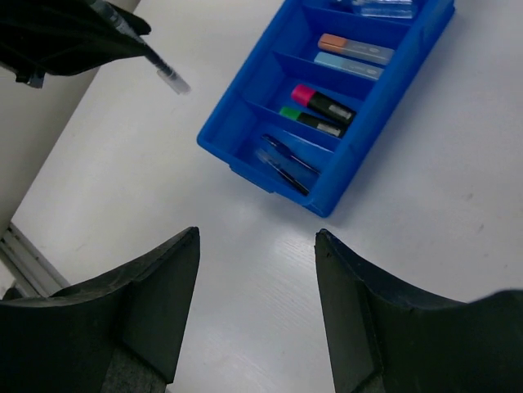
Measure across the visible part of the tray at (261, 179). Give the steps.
Physical span ≈ 20.7 cm
Edge pixels: (261, 35), (390, 114)
Span in pixels = sqrt((390 - 261)^2 + (114 - 35)^2) = 151 px
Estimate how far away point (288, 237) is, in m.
0.43
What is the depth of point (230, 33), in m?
0.60
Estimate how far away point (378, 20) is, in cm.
40.6
